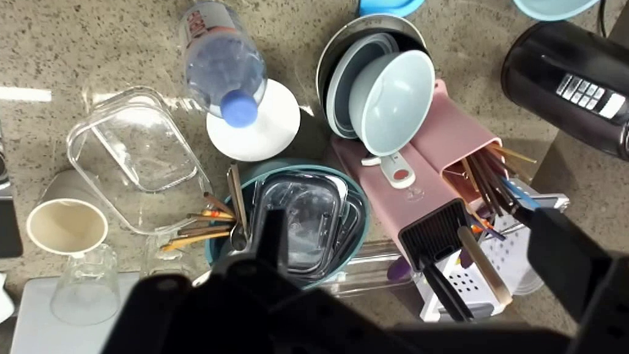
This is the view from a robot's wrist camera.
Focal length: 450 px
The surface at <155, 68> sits 595 mm from the camera.
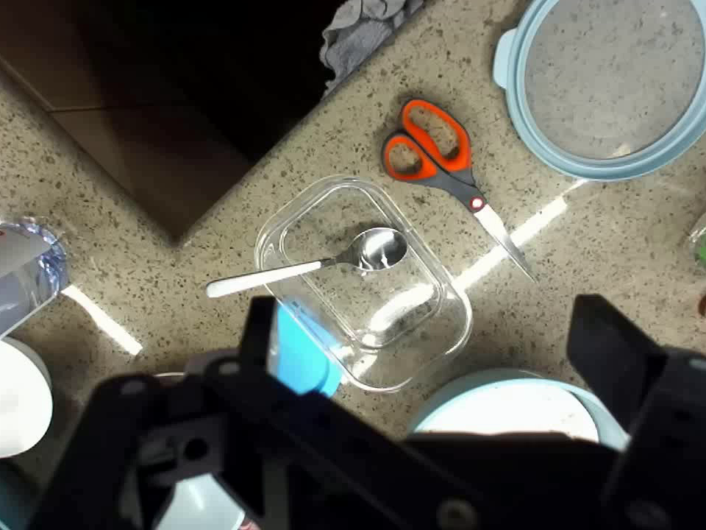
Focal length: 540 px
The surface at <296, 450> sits 87 mm from the camera.
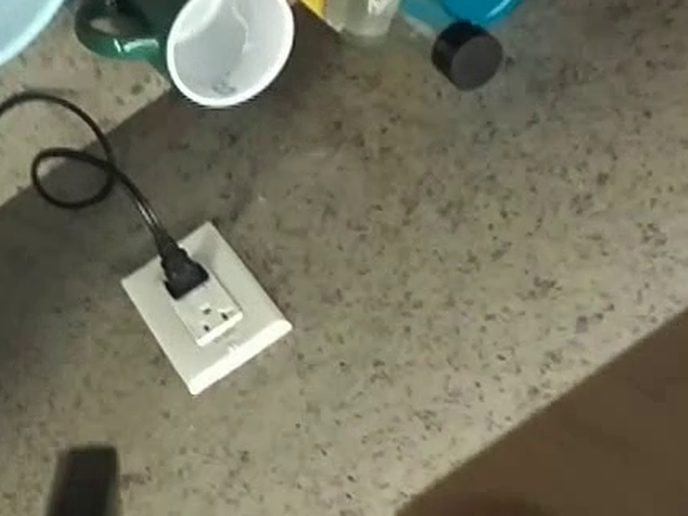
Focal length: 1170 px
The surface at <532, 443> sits 237 mm from the camera.
